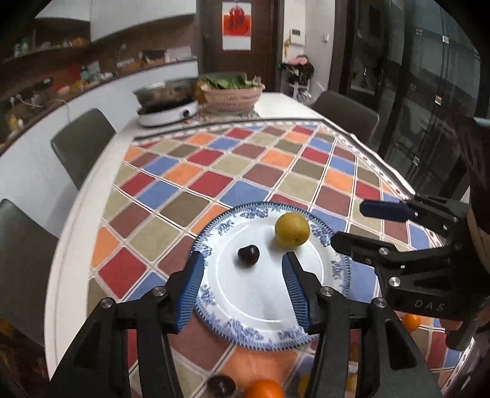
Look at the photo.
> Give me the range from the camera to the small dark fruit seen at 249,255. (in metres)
0.228
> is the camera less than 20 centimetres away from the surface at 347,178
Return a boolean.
false
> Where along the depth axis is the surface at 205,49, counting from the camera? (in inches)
59.9
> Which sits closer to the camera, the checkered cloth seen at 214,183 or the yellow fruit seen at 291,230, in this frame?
yellow fruit
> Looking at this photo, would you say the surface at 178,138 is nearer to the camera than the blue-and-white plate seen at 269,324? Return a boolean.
false
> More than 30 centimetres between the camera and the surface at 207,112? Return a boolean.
true
